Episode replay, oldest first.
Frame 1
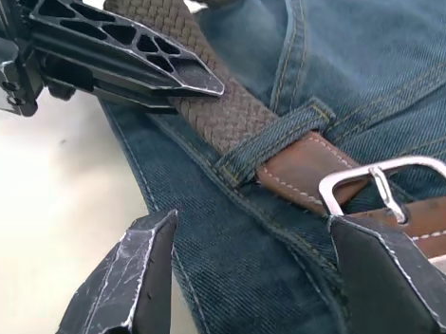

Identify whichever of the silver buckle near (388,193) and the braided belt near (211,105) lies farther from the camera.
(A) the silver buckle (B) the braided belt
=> (B)
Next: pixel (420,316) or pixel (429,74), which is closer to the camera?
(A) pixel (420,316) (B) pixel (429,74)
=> (A)
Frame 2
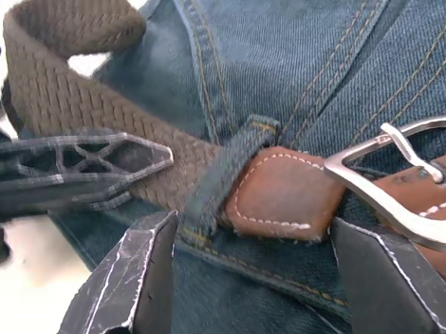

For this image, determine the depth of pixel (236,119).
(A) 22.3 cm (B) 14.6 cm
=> (B)
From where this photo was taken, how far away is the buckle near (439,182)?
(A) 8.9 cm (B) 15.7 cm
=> (A)
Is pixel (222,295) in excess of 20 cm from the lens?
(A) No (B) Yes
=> (A)
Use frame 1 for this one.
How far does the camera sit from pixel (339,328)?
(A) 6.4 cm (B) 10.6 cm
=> (B)
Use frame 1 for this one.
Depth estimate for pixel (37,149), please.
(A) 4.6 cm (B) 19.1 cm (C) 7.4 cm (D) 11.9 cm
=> (B)
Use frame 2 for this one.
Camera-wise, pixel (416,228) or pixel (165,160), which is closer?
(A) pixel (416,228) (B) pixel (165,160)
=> (A)
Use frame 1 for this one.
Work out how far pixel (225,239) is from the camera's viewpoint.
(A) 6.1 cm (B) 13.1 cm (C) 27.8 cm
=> (B)
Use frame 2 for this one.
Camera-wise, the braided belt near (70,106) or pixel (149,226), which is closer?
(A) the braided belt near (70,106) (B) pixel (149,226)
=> (B)
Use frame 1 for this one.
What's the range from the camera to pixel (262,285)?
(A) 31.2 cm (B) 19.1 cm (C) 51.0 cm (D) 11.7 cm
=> (D)
